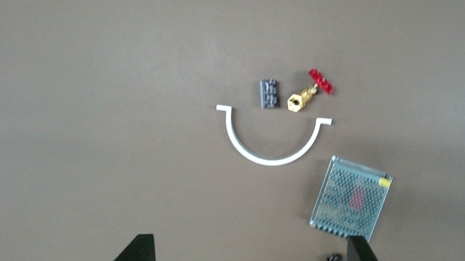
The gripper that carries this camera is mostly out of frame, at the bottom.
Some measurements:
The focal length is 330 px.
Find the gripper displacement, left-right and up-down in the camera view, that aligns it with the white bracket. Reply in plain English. The sideways and vertical offset from the gripper's axis to the white bracket is 9.2 cm to the right and 4.2 cm up.
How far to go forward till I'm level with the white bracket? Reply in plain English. Measured along the approach axis, the fingertips are short of the white bracket by 39.1 cm.
